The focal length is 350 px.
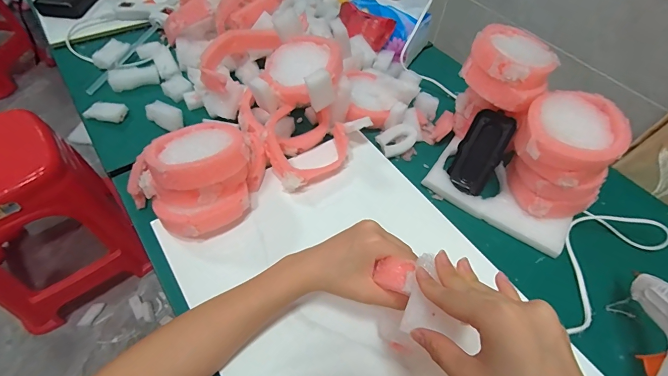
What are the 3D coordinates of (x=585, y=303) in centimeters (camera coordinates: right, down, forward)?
(27.5, 12.7, 38.4)

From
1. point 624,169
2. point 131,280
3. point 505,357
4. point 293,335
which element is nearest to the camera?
point 505,357

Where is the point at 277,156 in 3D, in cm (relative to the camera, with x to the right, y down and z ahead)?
(-6.9, -3.8, 42.8)

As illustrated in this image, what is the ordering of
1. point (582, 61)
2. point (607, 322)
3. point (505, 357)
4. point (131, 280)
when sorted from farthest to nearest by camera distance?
point (131, 280) → point (582, 61) → point (607, 322) → point (505, 357)

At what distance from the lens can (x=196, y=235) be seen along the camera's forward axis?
14.53 inches

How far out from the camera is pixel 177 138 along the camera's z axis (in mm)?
396

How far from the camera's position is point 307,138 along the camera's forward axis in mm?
469

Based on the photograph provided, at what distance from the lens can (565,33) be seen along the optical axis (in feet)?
1.975

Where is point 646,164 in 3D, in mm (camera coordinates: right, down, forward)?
(430, -32, 483)

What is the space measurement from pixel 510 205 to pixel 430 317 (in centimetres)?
25.8

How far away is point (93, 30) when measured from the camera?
1.993ft

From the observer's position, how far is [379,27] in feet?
1.909

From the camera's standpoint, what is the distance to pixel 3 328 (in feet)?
3.282

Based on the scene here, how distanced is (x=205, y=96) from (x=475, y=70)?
1.185 feet

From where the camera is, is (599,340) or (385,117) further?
(385,117)

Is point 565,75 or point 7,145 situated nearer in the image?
point 565,75

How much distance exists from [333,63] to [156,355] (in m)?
0.356

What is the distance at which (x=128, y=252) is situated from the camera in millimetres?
1025

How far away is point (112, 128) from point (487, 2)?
70.4 cm

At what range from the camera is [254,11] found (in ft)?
1.831

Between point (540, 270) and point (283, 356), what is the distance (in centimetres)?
30.6

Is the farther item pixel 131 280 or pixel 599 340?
pixel 131 280

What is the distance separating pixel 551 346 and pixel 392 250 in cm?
14.0
